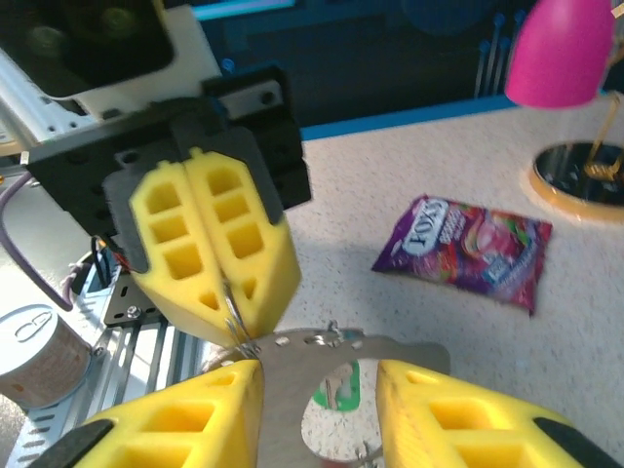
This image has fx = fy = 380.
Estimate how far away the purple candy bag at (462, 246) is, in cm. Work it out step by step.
True size ≈ 16.1 cm
Edge pixels: (394, 227), (541, 269)
Size in the image = √((541 − 394)² + (269 − 227)²) = 153 px
Distance from the camera = focal length × true size ÷ size in the image = 380 × 16.1 ÷ 153 = 40.0 cm
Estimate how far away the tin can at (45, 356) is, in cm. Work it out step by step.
True size ≈ 9.0 cm
Edge pixels: (45, 305), (45, 406)
Size in the image = 406 − 305 = 101 px
Distance from the camera = focal length × true size ÷ size in the image = 380 × 9.0 ÷ 101 = 33.9 cm
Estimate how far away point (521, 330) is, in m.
0.356
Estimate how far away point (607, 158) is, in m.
0.497
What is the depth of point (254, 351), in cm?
11.1
